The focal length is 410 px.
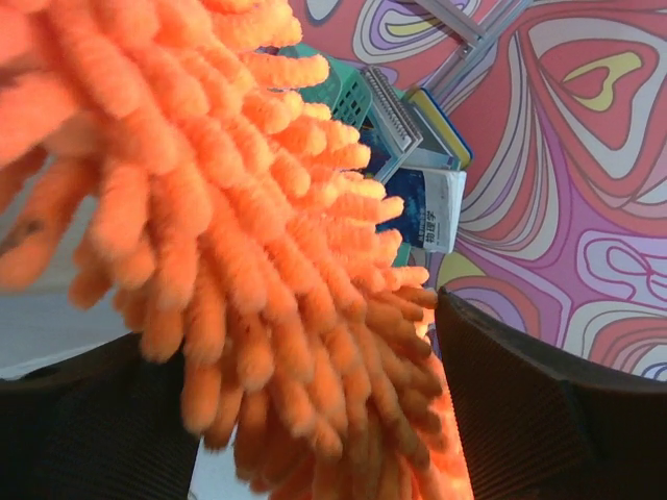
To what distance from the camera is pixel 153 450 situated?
93 millimetres

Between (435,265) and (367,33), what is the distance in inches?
18.40

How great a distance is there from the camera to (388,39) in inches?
29.09

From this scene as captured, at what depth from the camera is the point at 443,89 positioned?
2.806 ft

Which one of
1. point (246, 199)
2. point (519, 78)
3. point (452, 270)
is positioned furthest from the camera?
point (452, 270)

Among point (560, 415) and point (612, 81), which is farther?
point (612, 81)

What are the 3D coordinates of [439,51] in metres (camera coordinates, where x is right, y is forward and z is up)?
(0.210, 0.808, 0.394)

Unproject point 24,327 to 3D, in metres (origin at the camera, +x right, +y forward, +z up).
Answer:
(-0.242, 0.317, -0.061)

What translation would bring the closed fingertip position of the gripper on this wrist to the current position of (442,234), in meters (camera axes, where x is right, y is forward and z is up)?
(0.196, 0.583, 0.044)

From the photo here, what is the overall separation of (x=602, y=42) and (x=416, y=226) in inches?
16.38

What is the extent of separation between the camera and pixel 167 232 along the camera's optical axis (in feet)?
0.250

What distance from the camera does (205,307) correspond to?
0.270 ft

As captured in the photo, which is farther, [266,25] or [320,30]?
[320,30]

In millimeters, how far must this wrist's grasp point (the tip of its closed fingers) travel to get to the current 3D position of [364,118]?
641

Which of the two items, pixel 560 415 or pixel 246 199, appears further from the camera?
pixel 246 199

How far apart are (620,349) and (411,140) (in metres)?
0.467

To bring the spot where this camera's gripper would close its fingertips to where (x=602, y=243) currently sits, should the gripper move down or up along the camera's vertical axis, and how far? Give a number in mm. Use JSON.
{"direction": "up", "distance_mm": 28}

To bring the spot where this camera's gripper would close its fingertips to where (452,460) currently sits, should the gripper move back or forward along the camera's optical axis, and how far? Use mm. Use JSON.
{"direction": "back", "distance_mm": 32}

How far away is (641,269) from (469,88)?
17.77 inches

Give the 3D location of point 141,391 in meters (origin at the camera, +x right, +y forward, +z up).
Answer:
(-0.042, 0.088, -0.031)

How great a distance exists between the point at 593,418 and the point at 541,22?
0.851 m

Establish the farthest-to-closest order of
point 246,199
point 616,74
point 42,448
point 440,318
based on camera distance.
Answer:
point 616,74, point 440,318, point 246,199, point 42,448

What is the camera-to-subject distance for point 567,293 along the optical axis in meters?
0.690

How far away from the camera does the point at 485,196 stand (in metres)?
0.794

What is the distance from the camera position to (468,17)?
0.730 m

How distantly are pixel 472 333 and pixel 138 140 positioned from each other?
8.8 cm

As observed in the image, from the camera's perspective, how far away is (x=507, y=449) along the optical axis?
8.4cm
